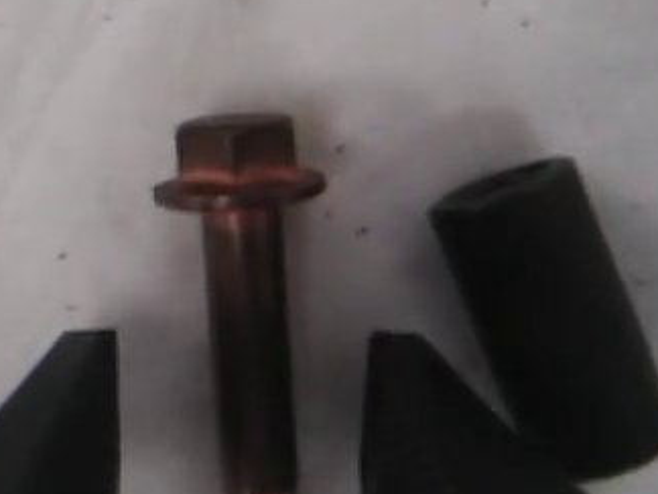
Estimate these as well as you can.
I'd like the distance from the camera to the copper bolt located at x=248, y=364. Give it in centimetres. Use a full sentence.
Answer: From where the picture was taken, the copper bolt located at x=248, y=364 is about 11.7 cm away.
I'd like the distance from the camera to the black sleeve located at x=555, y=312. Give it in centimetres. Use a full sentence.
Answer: From where the picture was taken, the black sleeve located at x=555, y=312 is about 11.5 cm away.
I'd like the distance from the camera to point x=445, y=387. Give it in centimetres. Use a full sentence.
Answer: From where the picture was taken, point x=445, y=387 is about 10.3 cm away.
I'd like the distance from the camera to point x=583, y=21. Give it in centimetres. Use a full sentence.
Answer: From where the picture was taken, point x=583, y=21 is about 12.9 cm away.
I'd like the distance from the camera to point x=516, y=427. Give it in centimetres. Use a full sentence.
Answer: From where the picture was taken, point x=516, y=427 is about 12.6 cm away.
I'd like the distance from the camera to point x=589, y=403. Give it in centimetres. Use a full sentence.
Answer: From where the picture was taken, point x=589, y=403 is about 11.8 cm away.
